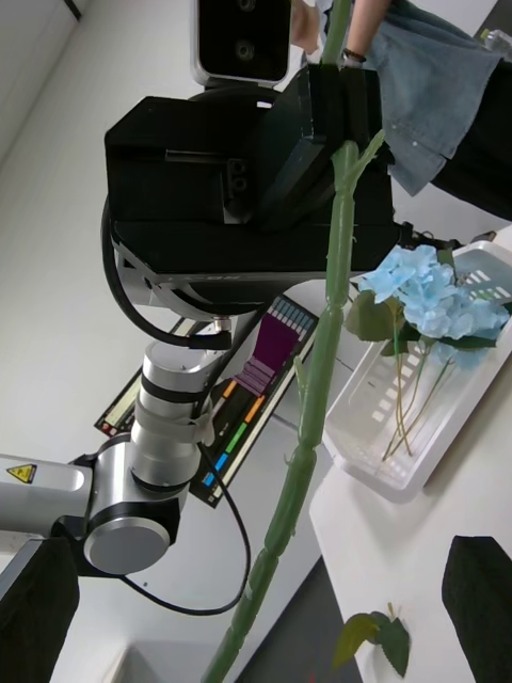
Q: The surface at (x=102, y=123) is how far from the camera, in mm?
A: Its depth is about 2431 millimetres.
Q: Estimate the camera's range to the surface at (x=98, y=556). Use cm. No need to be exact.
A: Depth: 38 centimetres.
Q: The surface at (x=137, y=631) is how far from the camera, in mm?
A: It's roughly 2464 millimetres from the lens.
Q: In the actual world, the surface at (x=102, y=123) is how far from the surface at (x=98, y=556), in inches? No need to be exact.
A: My estimate is 104 inches.
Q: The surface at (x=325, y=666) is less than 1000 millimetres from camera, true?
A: No
